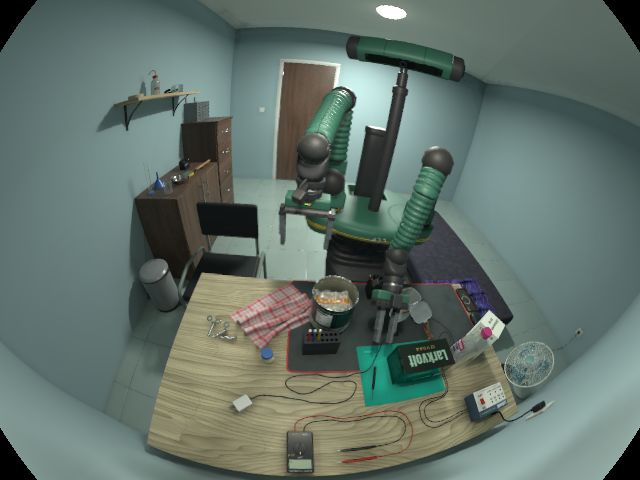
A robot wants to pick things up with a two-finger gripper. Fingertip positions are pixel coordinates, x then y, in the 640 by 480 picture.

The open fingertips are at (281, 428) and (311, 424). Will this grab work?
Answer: No

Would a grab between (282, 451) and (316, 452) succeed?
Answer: Yes

